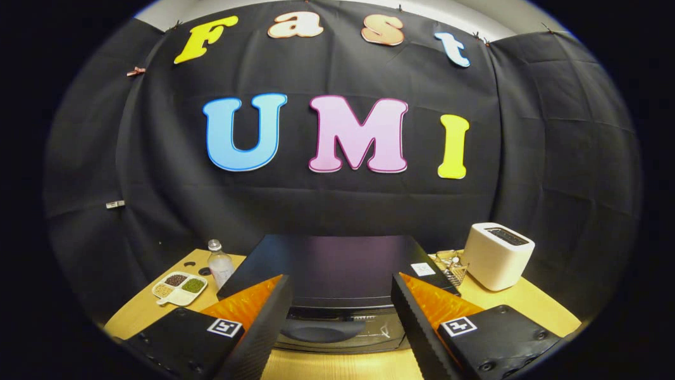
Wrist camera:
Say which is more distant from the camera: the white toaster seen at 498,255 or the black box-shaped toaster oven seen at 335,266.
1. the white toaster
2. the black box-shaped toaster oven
1.

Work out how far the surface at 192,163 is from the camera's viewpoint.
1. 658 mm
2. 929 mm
1.

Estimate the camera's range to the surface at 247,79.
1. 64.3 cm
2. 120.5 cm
1.

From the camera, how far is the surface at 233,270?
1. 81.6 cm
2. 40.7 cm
2.

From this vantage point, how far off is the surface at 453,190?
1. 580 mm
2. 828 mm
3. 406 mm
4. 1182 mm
2.

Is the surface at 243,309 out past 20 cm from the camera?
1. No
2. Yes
1.

